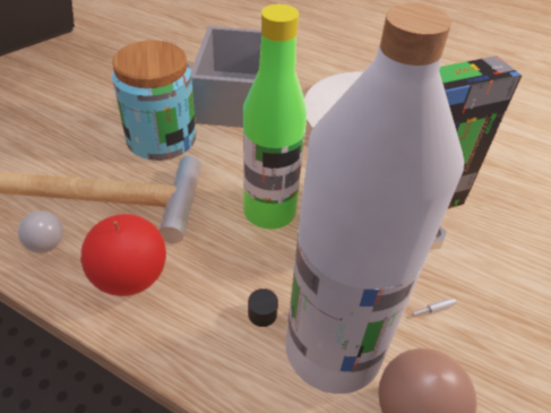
Which is further off, the jar at pixel (155, 99) or the surface at (355, 303)?
The jar at pixel (155, 99).
Estimate depth: the bottle at pixel (372, 205).
26.8 centimeters.
How far from the camera would you say the surface at (316, 229) is?
30.9 centimeters.
I'd like the distance from the camera to the ball at pixel (40, 232).
49.1 centimeters.
Relative to the camera, is the surface at (59, 19) nearer than the surface at (265, 114)? True or false?
False.
the surface at (468, 186) or the surface at (501, 149) nearer to camera
The surface at (468, 186).
